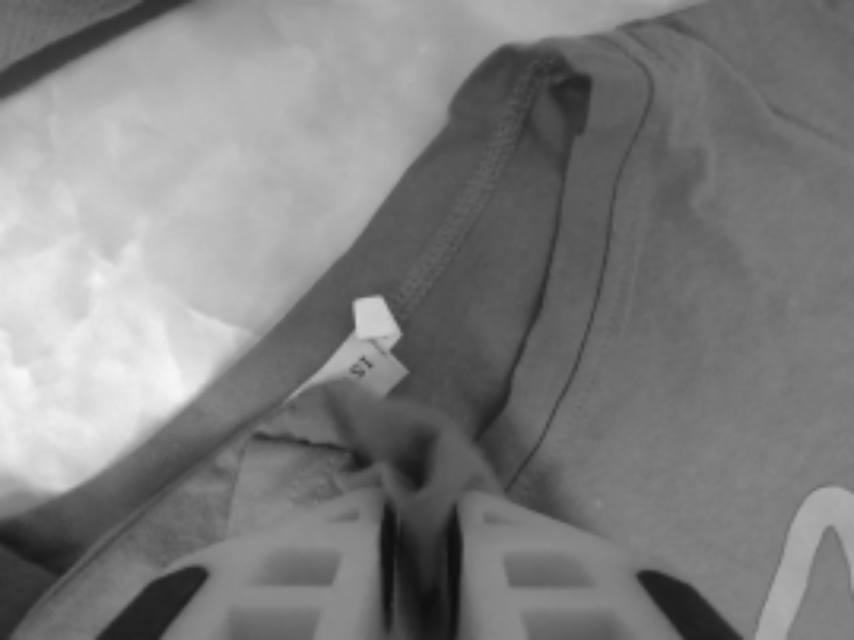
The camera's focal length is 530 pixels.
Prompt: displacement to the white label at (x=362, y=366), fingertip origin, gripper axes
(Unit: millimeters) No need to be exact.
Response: Left 15 millimetres; up 5 millimetres; forward 44 millimetres.

